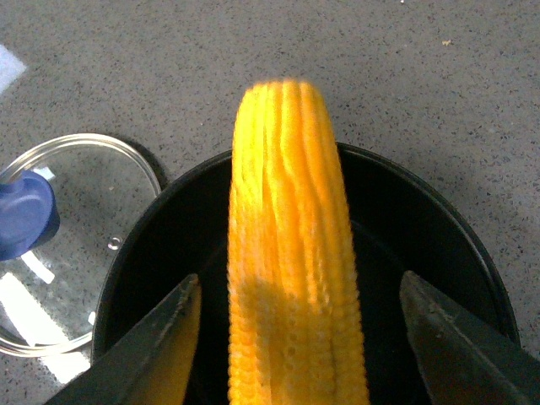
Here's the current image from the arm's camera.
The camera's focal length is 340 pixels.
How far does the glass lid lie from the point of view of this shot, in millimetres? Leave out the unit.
243
